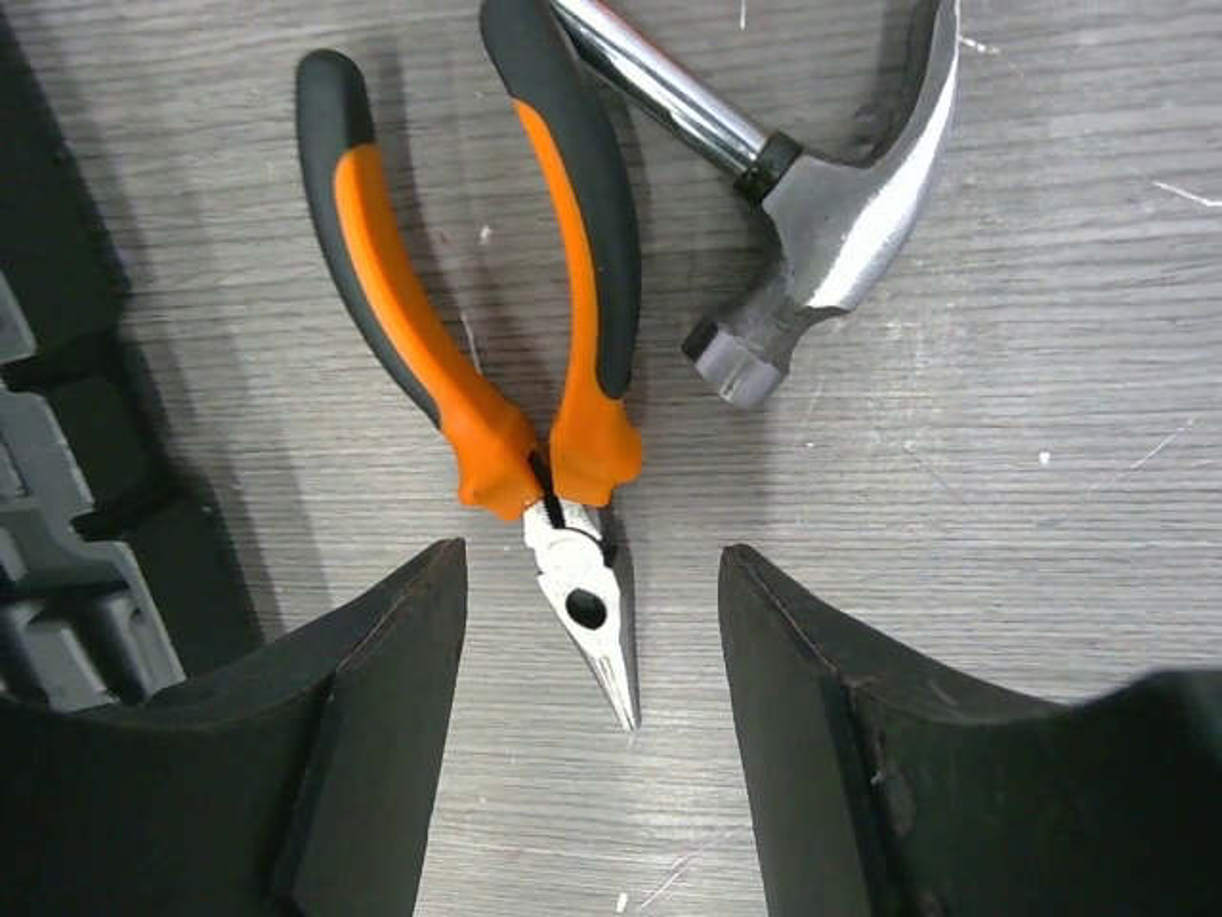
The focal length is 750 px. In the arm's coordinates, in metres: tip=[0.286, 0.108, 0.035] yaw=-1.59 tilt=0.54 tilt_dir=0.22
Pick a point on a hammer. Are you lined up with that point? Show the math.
Hammer: pixel (841, 211)
Spot straight below the gripper: (598, 531)
Offset right in the picture ≈ 0.043 m
Offset up in the picture ≈ 0.065 m
Picture right, in the arm's axes = (cos(yaw), sin(yaw)) = (cos(-1.59), sin(-1.59)) = (-0.019, -1.000)
Picture up, in the arm's axes = (-sin(yaw), cos(yaw)) = (1.000, -0.019)
Move = offset right * picture right + offset up * picture up = 0.043 * (-0.019, -1.000) + 0.065 * (1.000, -0.019) = (0.064, -0.044) m
Target = tip + move = (0.286, 0.108) + (0.064, -0.044) = (0.350, 0.064) m
Length of the move = sqrt(0.064^2 + (-0.044)^2) = 0.078 m
Lined up (within 0.02 m)? 0.078 >= 0.02, so no
